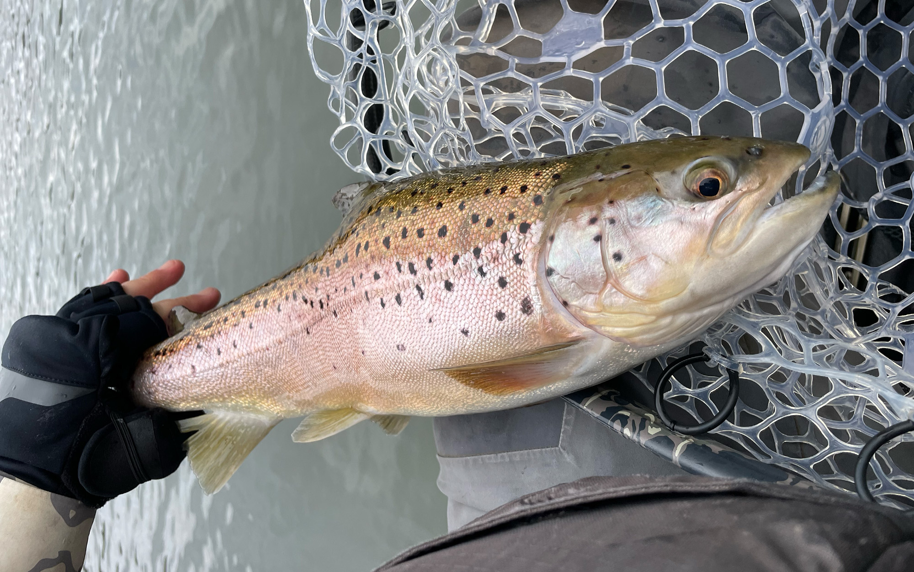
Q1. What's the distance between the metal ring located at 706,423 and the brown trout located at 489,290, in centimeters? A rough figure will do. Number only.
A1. 16

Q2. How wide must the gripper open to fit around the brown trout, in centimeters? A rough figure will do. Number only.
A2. 15

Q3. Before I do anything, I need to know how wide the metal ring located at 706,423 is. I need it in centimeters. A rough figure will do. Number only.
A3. 5

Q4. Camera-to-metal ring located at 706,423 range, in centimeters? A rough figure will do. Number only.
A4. 43

